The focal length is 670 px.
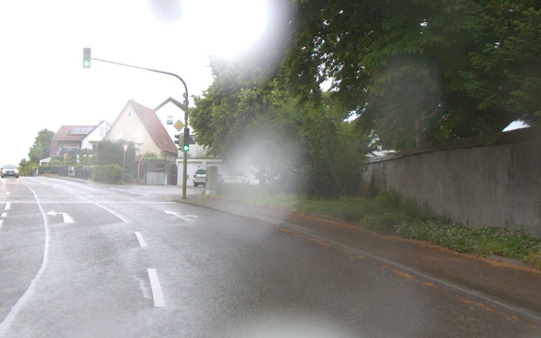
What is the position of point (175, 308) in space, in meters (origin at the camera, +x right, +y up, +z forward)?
(-1.05, -1.46, 7.27)

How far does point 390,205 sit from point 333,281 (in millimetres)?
10970

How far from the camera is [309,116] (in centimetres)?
2702

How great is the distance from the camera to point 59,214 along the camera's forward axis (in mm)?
19913

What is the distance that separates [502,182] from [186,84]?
809 inches

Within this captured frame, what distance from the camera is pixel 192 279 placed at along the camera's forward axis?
925cm

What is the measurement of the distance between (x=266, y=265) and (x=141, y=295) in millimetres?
2877

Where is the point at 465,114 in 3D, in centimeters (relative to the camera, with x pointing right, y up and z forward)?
(555, 148, 1926)

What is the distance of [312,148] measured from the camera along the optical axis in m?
25.2

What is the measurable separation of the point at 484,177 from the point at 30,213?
13.5 metres

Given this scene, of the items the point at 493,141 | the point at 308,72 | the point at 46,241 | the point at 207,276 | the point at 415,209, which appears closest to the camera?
the point at 207,276

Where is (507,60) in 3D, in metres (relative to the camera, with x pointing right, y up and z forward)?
(3.73, 1.63, 10.71)

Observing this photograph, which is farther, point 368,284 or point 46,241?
point 46,241

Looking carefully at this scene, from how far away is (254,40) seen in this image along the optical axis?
2093 cm

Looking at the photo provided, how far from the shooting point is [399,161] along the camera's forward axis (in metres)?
23.7

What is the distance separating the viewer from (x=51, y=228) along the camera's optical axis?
15445mm

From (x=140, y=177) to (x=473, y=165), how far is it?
4822 centimetres

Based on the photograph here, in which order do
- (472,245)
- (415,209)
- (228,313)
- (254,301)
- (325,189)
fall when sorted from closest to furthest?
(228,313) → (254,301) → (472,245) → (415,209) → (325,189)

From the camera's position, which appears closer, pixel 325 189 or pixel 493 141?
pixel 493 141

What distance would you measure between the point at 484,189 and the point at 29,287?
1084 cm

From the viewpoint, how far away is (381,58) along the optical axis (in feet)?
39.8

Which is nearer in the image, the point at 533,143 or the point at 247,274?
the point at 247,274

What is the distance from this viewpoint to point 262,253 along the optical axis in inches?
476
